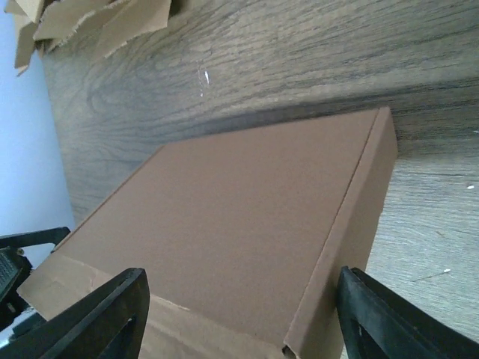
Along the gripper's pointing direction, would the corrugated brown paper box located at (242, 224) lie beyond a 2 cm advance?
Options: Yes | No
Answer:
Yes
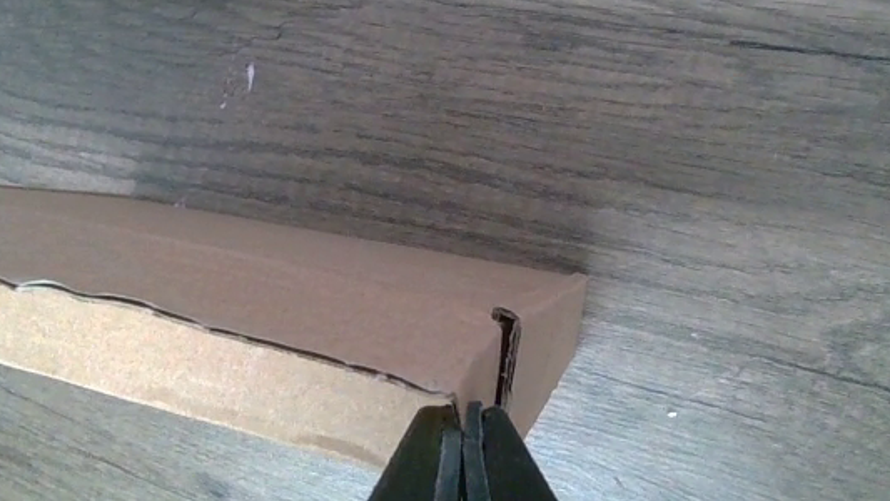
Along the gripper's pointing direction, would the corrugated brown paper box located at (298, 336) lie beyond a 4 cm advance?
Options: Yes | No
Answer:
No
